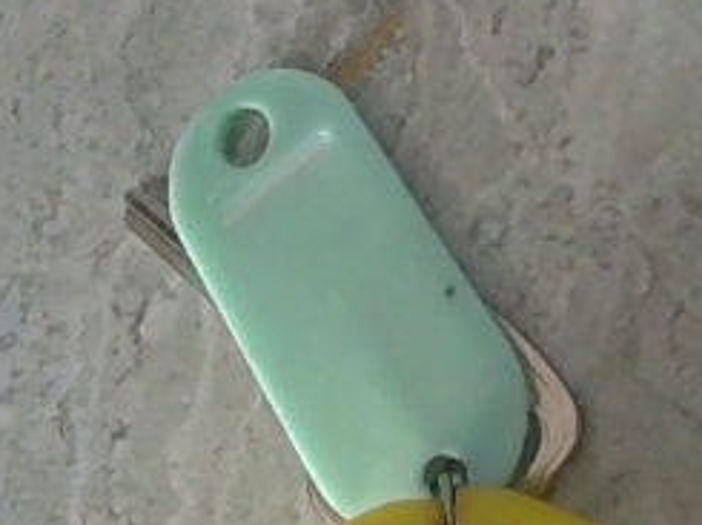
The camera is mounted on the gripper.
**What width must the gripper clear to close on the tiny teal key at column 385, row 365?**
0.021 m

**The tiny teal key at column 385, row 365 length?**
0.042 m

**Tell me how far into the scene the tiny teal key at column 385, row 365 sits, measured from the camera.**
0.104 m

